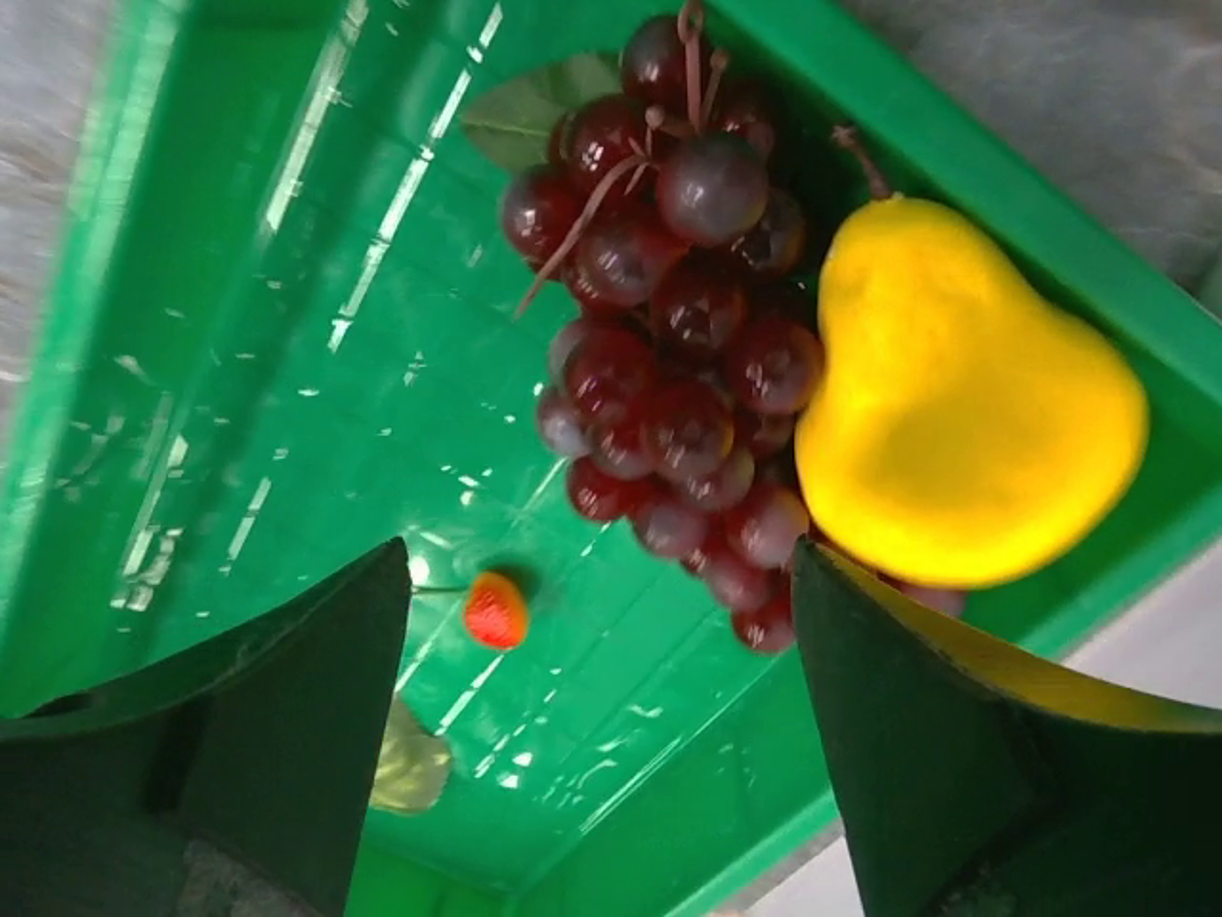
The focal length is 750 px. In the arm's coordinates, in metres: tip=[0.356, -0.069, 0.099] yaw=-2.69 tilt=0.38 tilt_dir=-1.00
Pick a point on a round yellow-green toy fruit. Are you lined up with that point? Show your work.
Round yellow-green toy fruit: at (974, 428)
Going straight down, the gripper lands at: (605, 480)
Error right in the picture ≈ 0.076 m
Error up in the picture ≈ 0.023 m
Picture right, in the arm's axes = (cos(yaw), sin(yaw)) = (cos(-2.69), sin(-2.69)) = (-0.900, -0.436)
Picture up, in the arm's axes = (-sin(yaw), cos(yaw)) = (0.436, -0.900)
Move = error right · picture right + error up · picture up = 0.076 · (-0.900, -0.436) + 0.023 · (0.436, -0.900) = (-0.058, -0.054) m
Goal = tip + move = (0.356, -0.069) + (-0.058, -0.054) = (0.298, -0.123) m
Length of the move = √((-0.058)² + (-0.054)²) = 0.079 m
Lined up (within 0.02 m)? 0.079 ≥ 0.02, so no
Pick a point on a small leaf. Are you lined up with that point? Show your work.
Small leaf: at (506, 123)
Going straight down, the gripper lands at: (605, 480)
Error right in the picture ≈ -0.027 m
Error up in the picture ≈ 0.075 m
Picture right, in the arm's axes = (cos(yaw), sin(yaw)) = (cos(-2.69), sin(-2.69)) = (-0.900, -0.436)
Picture up, in the arm's axes = (-sin(yaw), cos(yaw)) = (0.436, -0.900)
Move = error right · picture right + error up · picture up = -0.027 · (-0.900, -0.436) + 0.075 · (0.436, -0.900) = (0.057, -0.056) m
Goal = tip + move = (0.356, -0.069) + (0.057, -0.056) = (0.413, -0.125) m
Length of the move = √(0.057² + (-0.056)²) = 0.080 m
Lined up (within 0.02 m)? 0.080 ≥ 0.02, so no
